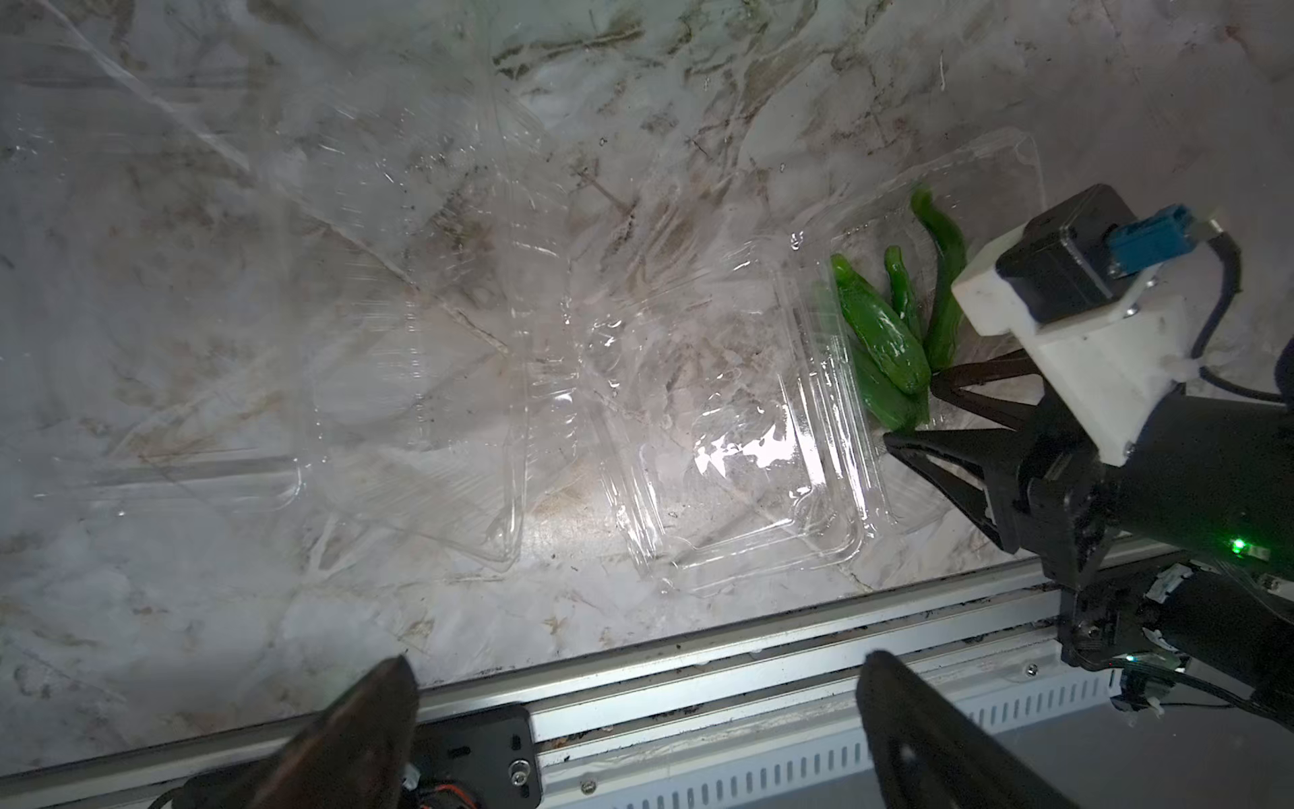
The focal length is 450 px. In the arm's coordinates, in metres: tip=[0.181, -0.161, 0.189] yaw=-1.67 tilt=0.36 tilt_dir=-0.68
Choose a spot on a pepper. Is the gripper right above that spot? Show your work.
Pepper: pixel (891, 344)
Where the gripper would land: (578, 455)
Error right in the image ≈ 0.182 m
Error up in the image ≈ 0.060 m
Image right, in the arm's axes = (cos(yaw), sin(yaw)) = (cos(-1.67), sin(-1.67)) = (-0.099, -0.995)
Image up, in the arm's axes = (-sin(yaw), cos(yaw)) = (0.995, -0.099)
Move = error right × image right + error up × image up = 0.182 × (-0.099, -0.995) + 0.060 × (0.995, -0.099) = (0.042, -0.187) m
Goal = tip + move = (0.181, -0.161) + (0.042, -0.187) = (0.223, -0.348) m
Length of the move = √(0.042² + (-0.187)²) = 0.192 m
Lined up (within 0.02 m)? 0.192 ≥ 0.02, so no
